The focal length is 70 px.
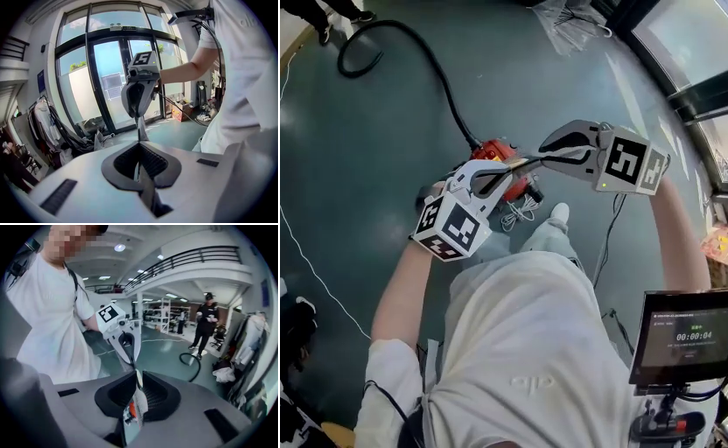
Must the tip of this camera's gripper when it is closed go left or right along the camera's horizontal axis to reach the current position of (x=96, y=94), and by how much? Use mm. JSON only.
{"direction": "left", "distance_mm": 929}

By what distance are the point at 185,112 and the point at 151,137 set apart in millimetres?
1244

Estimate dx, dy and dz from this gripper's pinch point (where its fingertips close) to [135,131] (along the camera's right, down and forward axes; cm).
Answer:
(-9.1, 52.6, 167.4)

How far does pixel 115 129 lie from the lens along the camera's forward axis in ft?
5.637

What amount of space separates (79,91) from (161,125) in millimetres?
2288

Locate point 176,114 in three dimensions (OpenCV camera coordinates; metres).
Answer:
(1.209, 0.121, 1.952)

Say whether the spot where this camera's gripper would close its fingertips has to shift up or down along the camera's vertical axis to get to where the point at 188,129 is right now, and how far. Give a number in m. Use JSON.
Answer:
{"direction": "down", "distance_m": 0.442}

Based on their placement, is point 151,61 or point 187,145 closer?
point 151,61

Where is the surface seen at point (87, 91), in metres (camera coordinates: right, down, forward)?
(-1.156, -0.437, 1.233)

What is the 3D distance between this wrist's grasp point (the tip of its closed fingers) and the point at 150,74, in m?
0.166

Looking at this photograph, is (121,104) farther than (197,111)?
No

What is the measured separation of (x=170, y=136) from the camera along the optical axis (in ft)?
4.622

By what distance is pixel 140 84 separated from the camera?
0.175m

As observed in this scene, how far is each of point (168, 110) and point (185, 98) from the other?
70.7cm

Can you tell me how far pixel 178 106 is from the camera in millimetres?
1774

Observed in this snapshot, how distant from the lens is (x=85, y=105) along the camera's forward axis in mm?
1316

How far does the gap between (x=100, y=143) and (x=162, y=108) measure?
1.980 metres

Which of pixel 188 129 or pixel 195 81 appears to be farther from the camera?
pixel 195 81

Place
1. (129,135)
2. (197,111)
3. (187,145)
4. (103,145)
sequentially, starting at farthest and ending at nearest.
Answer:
(197,111) > (129,135) > (103,145) > (187,145)

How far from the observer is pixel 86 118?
4.699 ft

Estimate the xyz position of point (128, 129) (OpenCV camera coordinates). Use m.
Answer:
(-0.310, 0.559, 1.831)

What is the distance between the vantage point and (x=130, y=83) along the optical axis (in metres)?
0.189

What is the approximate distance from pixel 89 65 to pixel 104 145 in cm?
183.8

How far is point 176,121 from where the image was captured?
1838 millimetres

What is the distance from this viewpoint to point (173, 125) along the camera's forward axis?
5.622ft

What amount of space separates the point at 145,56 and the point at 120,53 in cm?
153.3

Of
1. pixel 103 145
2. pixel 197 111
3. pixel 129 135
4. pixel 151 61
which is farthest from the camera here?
pixel 197 111
